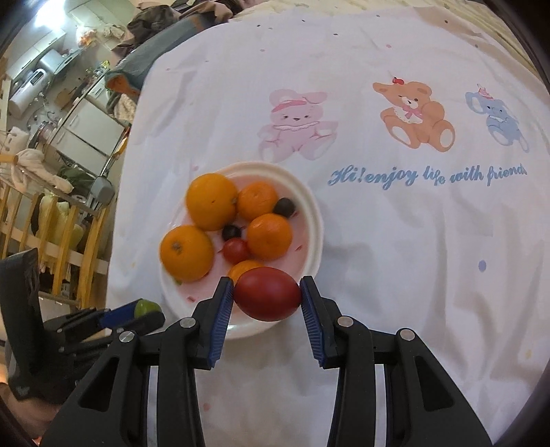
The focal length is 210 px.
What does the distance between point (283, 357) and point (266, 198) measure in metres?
0.155

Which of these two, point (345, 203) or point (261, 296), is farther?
point (345, 203)

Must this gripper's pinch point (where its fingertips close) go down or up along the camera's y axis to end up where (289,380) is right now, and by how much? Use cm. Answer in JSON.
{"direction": "down", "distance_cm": 10.1}

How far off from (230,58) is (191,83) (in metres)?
0.112

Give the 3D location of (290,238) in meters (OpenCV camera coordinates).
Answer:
(0.022, 0.009, 0.195)

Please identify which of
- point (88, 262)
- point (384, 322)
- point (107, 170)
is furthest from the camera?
point (107, 170)

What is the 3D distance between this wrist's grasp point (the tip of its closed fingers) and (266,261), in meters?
0.084

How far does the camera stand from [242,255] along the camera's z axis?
20.4 centimetres

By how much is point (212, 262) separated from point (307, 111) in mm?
234

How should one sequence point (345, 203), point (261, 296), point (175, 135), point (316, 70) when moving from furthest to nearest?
point (175, 135) → point (316, 70) → point (345, 203) → point (261, 296)

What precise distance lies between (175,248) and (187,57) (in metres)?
0.501

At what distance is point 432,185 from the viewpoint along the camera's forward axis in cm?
16.1

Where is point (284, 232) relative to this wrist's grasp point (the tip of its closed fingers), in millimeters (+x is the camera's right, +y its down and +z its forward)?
(15, -33, 61)

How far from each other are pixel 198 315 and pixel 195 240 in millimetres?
134

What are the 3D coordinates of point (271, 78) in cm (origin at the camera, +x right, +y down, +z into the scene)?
(0.8, -26.8, 31.0)

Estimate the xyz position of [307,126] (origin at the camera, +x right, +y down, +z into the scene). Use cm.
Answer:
(5.3, -13.4, 25.0)

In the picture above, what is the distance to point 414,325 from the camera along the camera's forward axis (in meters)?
0.132

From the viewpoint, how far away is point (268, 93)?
300mm

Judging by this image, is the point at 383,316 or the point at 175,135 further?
the point at 175,135

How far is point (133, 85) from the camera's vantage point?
0.337 metres

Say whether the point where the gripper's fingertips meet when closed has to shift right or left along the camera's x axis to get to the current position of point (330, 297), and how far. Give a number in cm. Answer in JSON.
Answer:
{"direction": "right", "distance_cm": 5.4}

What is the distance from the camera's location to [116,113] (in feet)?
1.958

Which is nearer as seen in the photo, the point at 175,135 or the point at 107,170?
the point at 175,135

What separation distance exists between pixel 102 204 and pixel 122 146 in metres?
0.850

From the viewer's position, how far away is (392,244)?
0.537 ft

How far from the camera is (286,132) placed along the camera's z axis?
26.1 cm

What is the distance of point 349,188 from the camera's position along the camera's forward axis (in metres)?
0.197
